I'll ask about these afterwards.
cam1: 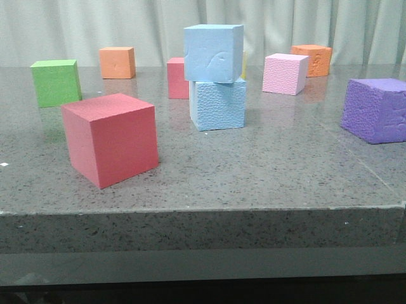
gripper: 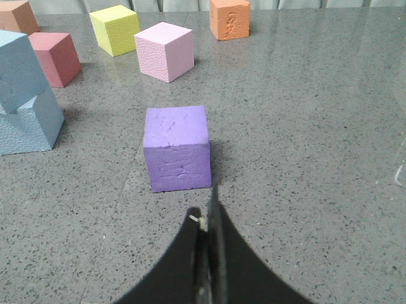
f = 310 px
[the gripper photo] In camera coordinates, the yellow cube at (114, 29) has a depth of five hundred eighteen millimetres.
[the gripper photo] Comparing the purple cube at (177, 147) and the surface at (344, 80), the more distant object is the surface at (344, 80).
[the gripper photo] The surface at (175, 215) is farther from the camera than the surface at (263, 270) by two hundred eleven millimetres.
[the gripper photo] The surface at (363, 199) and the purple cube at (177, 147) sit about one hundred seventy-five millimetres from each other.
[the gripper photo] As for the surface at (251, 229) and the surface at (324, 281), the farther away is the surface at (251, 229).
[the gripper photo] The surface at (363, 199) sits two hundred eighty-six millimetres from the camera.
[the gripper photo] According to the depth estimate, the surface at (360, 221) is two hundred seventy millimetres from the camera.
